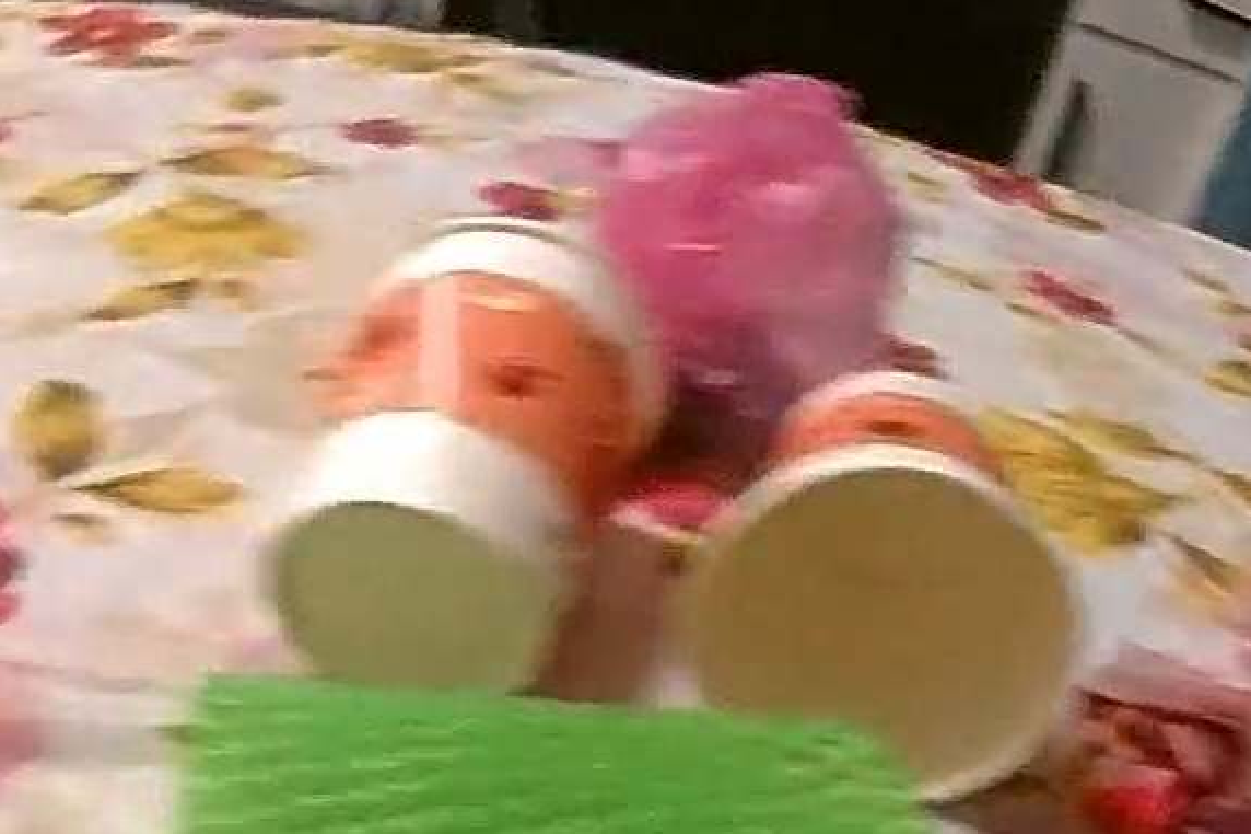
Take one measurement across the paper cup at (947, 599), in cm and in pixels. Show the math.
True size ≈ 6.9 cm
Edge pixels: (735, 506), (1076, 655)
Apparent size = √((1076 - 735)² + (655 - 506)²) = 372 px
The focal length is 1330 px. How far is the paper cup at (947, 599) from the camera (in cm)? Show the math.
Depth = focal length × true size / apparent size = 1330 × 6.9 / 372 = 24.7 cm
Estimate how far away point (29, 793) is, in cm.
20.0
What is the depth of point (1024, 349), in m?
0.468
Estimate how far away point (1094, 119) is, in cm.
140.0
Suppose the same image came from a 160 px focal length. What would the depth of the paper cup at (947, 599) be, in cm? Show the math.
Depth = focal length × true size / apparent size = 160 × 6.9 / 372 = 3.0 cm
